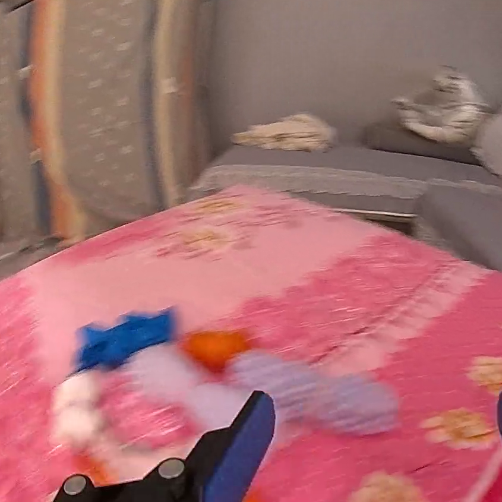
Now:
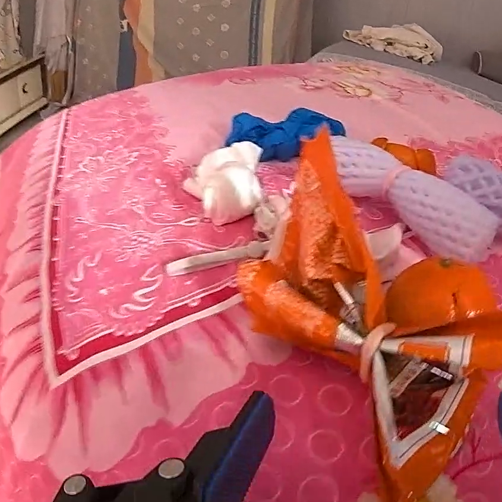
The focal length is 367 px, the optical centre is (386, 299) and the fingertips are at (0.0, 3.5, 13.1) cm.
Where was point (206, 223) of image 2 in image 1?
[67, 452]
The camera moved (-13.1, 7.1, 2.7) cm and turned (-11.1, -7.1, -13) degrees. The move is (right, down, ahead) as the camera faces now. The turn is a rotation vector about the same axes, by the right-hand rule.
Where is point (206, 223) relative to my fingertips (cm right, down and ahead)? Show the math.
Same point in image 1: (67, 452)
Lens distortion: too large to triangulate
Estimated depth: about 21.2 cm
Right of the camera: about -11.6 cm
Down from the camera: about -4.9 cm
Offset = (right, down, depth) - fingertips = (-11.6, -4.9, 21.2) - (0.0, 3.5, 13.1) = (-11.6, -8.4, 8.1) cm
Between the fingers? no
